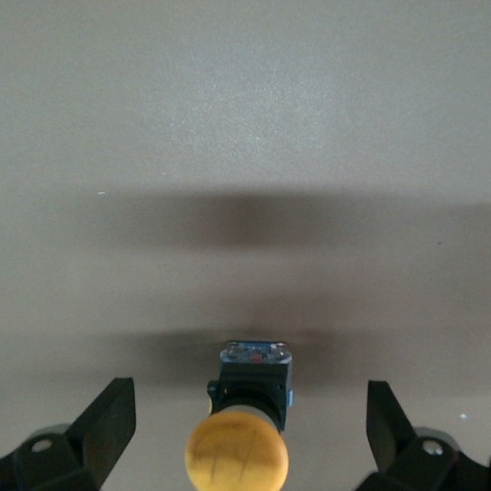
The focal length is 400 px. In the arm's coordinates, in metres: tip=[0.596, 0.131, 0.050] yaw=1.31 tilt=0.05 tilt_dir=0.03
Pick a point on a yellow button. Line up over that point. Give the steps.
Yellow button: at (238, 458)
Where the gripper would land: (254, 391)
Gap right in the picture ≈ -0.005 m
Gap up in the picture ≈ -0.012 m
Picture right, in the arm's axes = (cos(yaw), sin(yaw)) = (cos(1.31), sin(1.31)) = (0.258, 0.966)
Picture up, in the arm's axes = (-sin(yaw), cos(yaw)) = (-0.966, 0.258)
Move = gap right · picture right + gap up · picture up = -0.005 · (0.258, 0.966) + (-0.012) · (-0.966, 0.258) = (0.010, -0.008) m
New position = tip + move = (0.596, 0.131) + (0.010, -0.008) = (0.606, 0.123) m
Length of the move = √(0.010² + (-0.008)²) = 0.013 m
Lined up to begin with (within 0.02 m)? 0.013 < 0.02, so yes
